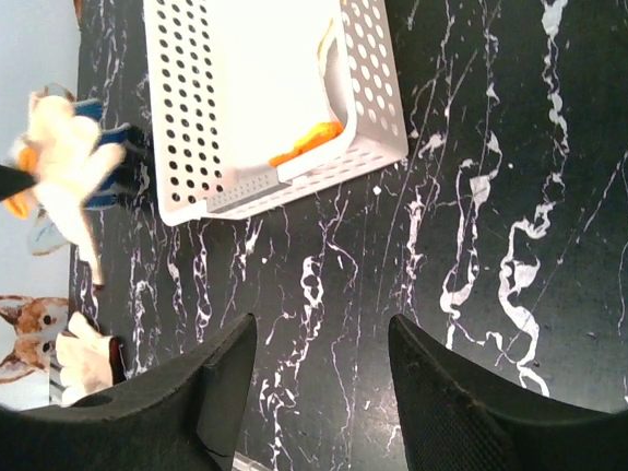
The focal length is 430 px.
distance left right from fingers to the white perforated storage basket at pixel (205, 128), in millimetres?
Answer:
left: 118 millimetres
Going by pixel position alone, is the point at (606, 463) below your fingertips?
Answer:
yes
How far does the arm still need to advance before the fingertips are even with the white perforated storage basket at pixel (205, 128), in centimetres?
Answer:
roughly 28.8 centimetres
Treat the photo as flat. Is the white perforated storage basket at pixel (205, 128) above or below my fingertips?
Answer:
above
